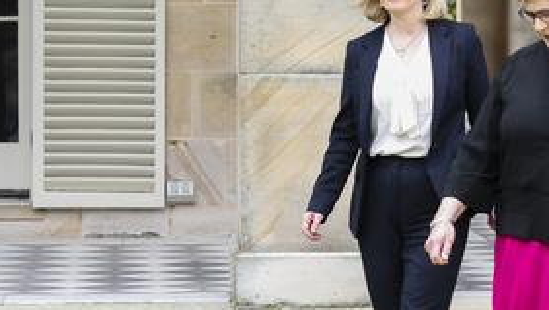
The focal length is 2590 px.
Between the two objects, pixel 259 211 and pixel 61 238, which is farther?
pixel 61 238

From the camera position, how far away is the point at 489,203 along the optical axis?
7.82 meters

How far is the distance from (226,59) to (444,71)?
14.2ft

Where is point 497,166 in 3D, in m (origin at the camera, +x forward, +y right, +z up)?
(7.80, 0.67, -0.04)

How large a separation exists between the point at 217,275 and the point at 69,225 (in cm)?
189

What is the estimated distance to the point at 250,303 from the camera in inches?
384

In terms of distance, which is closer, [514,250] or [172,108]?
[514,250]

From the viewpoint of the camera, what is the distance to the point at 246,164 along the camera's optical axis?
9.78 metres

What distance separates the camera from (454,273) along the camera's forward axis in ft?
27.9

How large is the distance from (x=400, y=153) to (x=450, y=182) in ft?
2.29

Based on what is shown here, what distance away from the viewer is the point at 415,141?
8.50m

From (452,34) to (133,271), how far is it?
309cm

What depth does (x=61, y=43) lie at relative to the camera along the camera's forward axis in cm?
1266

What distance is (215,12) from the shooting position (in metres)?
12.7

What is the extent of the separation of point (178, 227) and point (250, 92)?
3156mm

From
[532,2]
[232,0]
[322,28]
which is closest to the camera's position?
[532,2]

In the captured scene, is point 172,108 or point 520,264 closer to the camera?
point 520,264

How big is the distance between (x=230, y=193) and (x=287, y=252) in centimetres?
302

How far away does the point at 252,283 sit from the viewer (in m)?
9.75

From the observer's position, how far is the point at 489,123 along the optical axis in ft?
25.5

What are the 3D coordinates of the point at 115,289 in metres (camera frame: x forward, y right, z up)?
(10.45, -0.64, -0.54)

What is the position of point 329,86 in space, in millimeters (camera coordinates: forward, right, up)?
(9725, 208, 256)

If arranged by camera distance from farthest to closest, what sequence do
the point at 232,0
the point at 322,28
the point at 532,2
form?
the point at 232,0, the point at 322,28, the point at 532,2
